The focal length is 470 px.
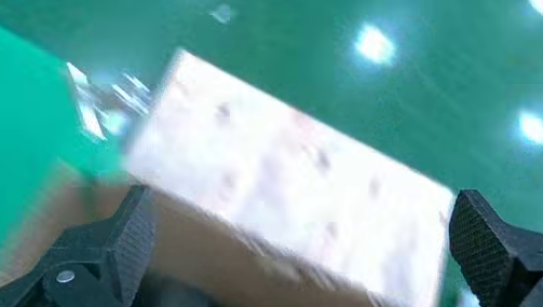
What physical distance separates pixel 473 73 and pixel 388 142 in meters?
0.16

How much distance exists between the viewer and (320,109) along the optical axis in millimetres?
511

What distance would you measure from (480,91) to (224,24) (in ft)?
1.06

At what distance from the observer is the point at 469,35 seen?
605mm

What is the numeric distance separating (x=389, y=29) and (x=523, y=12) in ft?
0.71

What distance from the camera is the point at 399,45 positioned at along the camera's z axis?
1.858ft

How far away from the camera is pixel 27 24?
44.9 centimetres

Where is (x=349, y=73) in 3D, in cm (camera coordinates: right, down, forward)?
(8.8, -8.9, 53.3)

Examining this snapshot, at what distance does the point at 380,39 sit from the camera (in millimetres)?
562

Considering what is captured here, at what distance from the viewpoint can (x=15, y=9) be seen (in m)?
0.45

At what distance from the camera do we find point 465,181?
0.54m

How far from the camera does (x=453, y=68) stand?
581 millimetres

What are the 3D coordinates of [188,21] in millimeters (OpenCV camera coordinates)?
(-87, -138, 499)

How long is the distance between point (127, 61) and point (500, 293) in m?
0.42

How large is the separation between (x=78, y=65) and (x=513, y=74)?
51.7 cm

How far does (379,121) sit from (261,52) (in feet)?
0.49

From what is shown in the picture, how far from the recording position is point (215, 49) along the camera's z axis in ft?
1.63

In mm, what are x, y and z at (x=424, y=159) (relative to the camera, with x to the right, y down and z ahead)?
(173, 8, 529)
